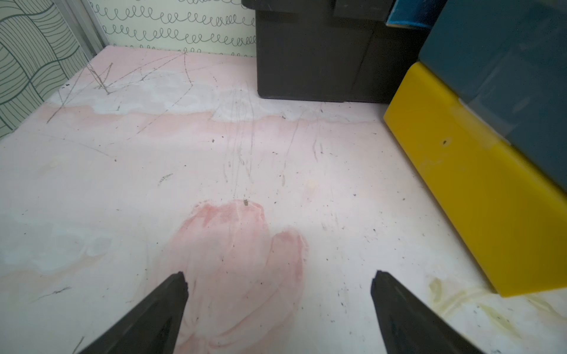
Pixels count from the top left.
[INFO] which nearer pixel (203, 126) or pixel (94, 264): Pixel (94, 264)
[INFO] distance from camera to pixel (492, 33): 14.6cm
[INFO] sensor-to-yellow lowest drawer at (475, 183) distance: 16.6cm
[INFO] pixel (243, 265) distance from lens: 15.4cm
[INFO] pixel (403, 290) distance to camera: 7.9cm
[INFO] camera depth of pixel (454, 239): 18.2cm
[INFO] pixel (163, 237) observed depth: 16.2cm
